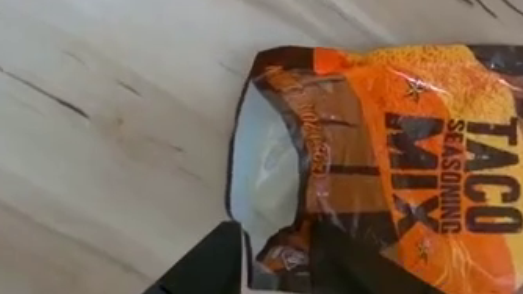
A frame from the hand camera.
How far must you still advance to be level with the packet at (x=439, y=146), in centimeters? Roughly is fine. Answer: 3 cm
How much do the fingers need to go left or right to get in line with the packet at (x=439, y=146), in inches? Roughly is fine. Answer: 2 in to the right
